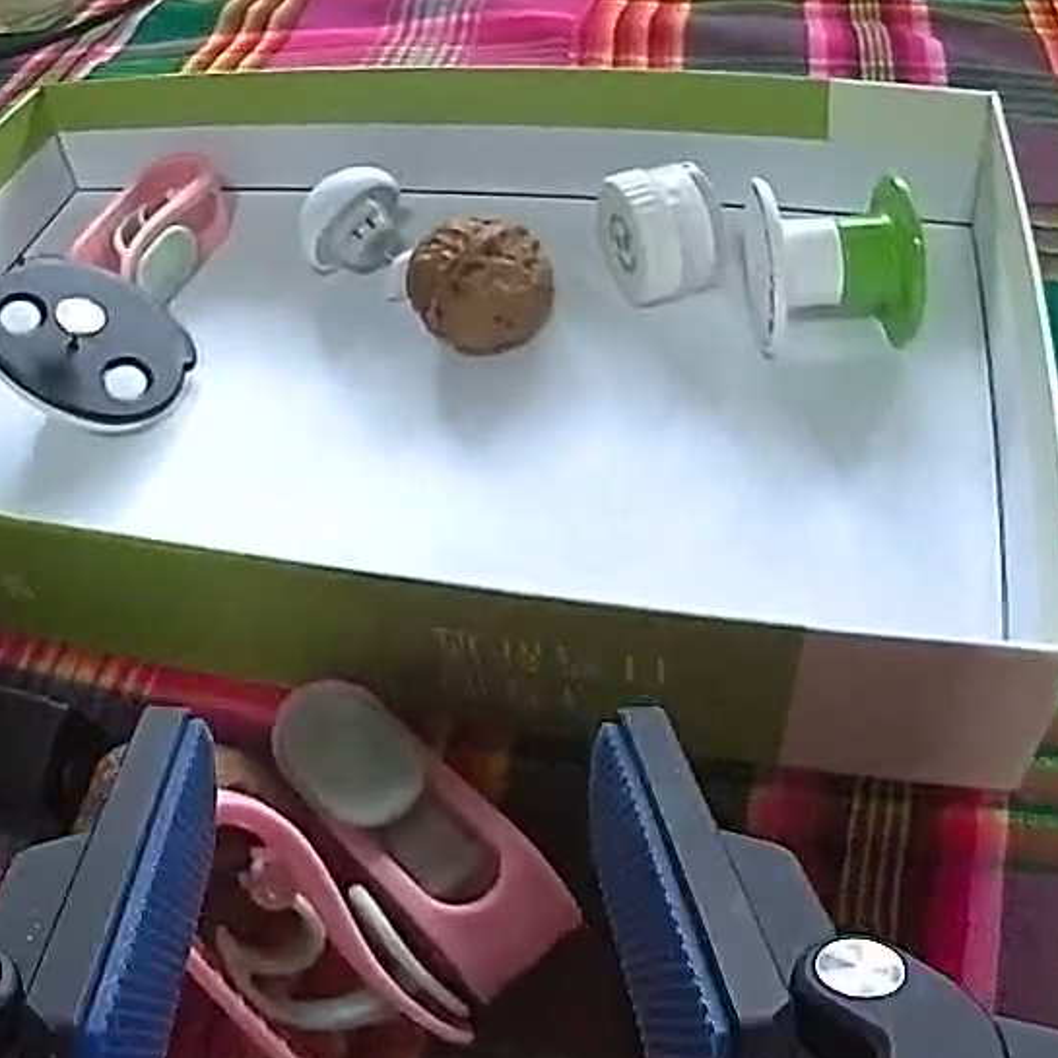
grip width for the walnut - 0.028 metres
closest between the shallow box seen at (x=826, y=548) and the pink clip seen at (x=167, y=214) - the shallow box
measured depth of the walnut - 0.231 metres
